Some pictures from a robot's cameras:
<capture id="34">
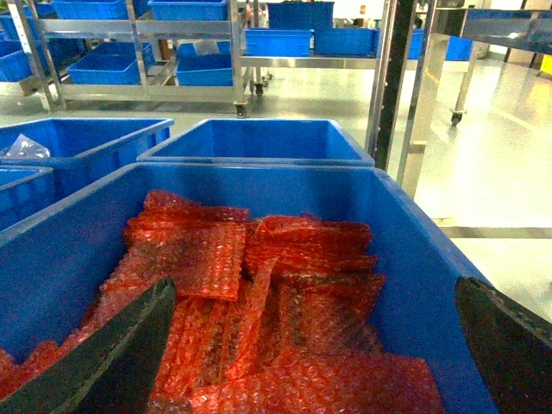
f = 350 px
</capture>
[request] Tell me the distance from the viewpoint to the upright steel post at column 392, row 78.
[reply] 0.693 m
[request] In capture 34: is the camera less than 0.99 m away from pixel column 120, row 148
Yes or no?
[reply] yes
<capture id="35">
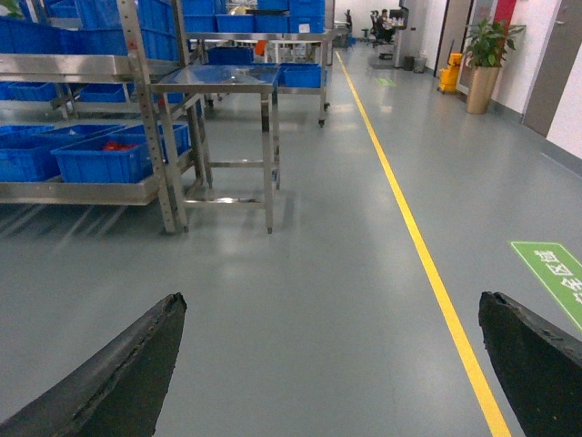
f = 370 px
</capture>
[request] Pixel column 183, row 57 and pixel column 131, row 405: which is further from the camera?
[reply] pixel column 183, row 57
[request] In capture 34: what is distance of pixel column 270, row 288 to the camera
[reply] 0.367 m
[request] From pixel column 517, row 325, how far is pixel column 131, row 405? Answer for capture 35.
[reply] 0.087 m
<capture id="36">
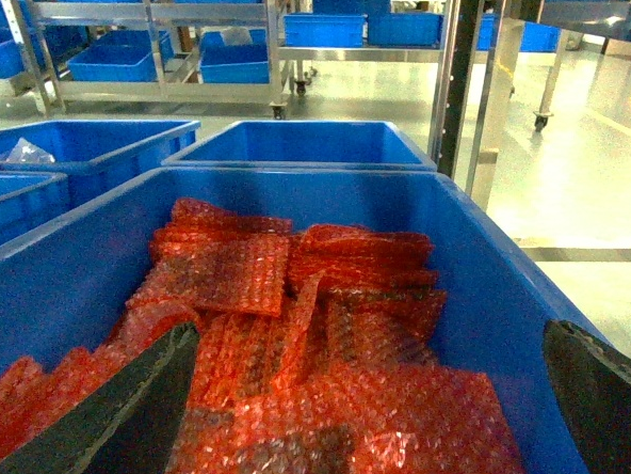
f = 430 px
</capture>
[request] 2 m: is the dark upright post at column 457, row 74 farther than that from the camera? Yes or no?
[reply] no
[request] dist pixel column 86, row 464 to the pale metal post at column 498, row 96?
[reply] 0.796 m
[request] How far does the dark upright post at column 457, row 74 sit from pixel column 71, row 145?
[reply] 0.851 m
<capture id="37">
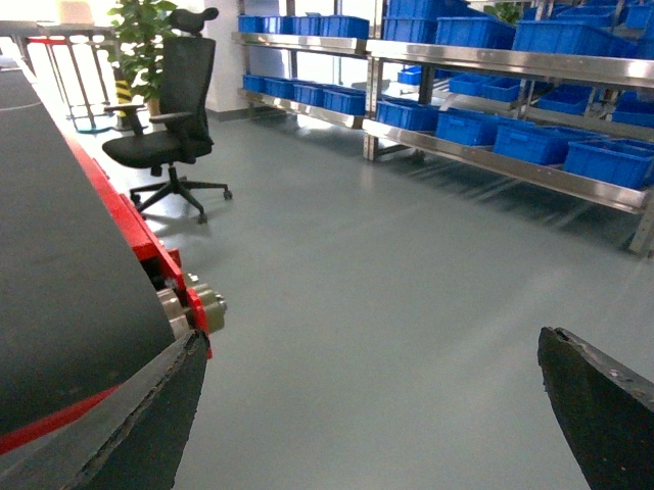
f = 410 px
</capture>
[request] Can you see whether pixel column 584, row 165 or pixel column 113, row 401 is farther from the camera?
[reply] pixel column 584, row 165
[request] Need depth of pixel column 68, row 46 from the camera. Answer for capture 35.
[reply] 1.909 m
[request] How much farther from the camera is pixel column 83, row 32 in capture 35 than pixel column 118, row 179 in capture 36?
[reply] 1.170 m
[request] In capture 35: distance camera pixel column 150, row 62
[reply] 1.758 m
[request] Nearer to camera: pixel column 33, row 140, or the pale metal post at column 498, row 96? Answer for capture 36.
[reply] the pale metal post at column 498, row 96
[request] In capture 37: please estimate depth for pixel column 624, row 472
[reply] 0.076 m
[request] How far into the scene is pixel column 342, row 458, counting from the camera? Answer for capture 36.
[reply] 0.221 m
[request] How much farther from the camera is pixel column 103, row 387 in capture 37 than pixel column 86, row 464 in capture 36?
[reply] 0.378 m
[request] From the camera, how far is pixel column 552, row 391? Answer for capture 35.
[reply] 0.077 m
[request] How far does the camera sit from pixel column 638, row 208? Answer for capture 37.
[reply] 1.964 m
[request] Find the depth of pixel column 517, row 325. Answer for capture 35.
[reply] 0.086 m
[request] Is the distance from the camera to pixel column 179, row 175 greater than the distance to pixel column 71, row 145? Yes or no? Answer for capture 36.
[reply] no
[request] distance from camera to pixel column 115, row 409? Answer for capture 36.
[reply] 0.070 m
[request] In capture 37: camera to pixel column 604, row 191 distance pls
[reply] 2.038 m
